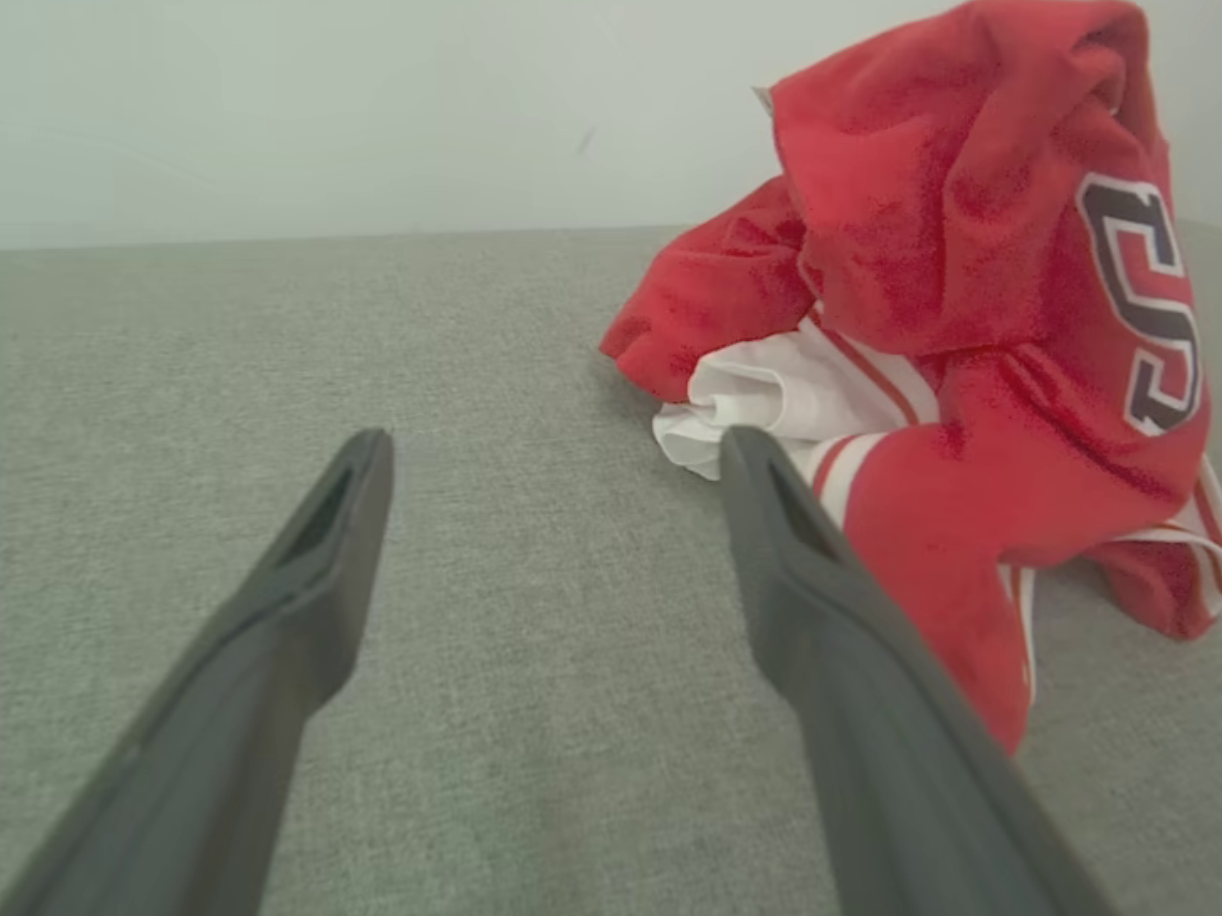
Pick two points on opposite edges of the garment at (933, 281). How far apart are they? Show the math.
Real size ≈ 18.3 cm
Edges: (804, 71), (1143, 620)
Size in pixels = √((1143 - 804)² + (620 - 71)²) = 645 px
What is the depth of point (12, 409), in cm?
25.7
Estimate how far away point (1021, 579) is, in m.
0.197
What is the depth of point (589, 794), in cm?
17.5
